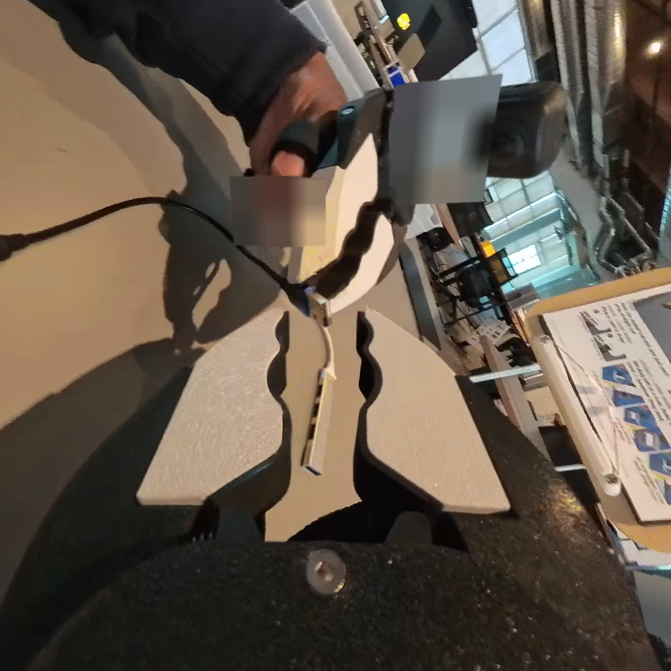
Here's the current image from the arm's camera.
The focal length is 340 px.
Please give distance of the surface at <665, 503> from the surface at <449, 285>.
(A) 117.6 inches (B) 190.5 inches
B
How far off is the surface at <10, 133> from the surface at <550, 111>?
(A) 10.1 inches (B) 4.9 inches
A
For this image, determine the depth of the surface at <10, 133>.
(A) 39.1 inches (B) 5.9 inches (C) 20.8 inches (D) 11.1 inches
B
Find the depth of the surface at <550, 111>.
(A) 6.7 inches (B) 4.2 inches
A
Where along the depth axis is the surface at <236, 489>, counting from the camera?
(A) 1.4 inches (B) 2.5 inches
B
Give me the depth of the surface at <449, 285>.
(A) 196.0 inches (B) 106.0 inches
A
